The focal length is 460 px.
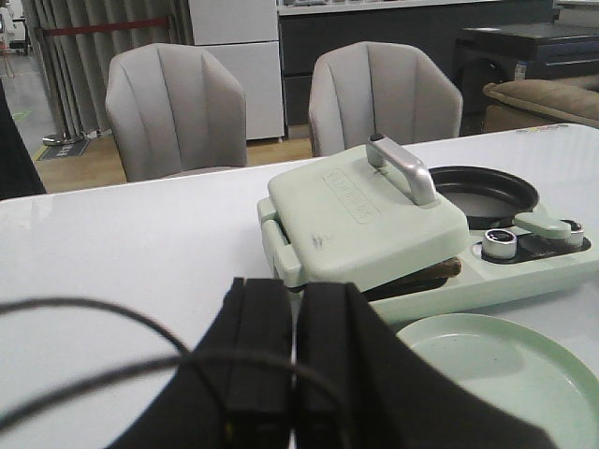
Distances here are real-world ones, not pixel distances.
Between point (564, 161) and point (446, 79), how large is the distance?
58.1 centimetres

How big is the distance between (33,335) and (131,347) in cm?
12.1

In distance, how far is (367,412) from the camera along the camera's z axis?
0.08 m

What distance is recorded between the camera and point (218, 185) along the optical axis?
2.841ft

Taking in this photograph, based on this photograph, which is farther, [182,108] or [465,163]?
[182,108]

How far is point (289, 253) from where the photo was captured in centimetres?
47.2

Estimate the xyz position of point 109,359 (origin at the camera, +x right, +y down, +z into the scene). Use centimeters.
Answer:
(-19.5, 15.9, 47.1)

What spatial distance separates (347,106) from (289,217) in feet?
3.20

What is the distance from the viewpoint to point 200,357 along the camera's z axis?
8.2 centimetres

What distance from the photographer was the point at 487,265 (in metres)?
0.48

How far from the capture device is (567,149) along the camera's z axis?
941 mm

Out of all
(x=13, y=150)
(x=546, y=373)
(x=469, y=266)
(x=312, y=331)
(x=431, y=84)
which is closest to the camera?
(x=312, y=331)

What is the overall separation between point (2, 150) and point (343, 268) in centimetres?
198.0

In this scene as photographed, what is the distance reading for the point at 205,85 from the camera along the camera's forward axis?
1.69 meters

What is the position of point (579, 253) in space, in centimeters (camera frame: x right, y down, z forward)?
(29.8, 5.4, 49.4)

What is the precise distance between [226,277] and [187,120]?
48.80 inches

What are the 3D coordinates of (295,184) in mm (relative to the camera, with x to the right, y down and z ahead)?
(-6, -24, 580)

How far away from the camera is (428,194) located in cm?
46.0

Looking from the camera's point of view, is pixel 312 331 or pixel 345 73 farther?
pixel 345 73

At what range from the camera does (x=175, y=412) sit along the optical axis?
0.07m

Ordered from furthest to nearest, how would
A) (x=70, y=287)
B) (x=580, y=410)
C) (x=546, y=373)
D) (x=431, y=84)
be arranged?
1. (x=431, y=84)
2. (x=70, y=287)
3. (x=546, y=373)
4. (x=580, y=410)

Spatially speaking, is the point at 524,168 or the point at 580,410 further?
the point at 524,168
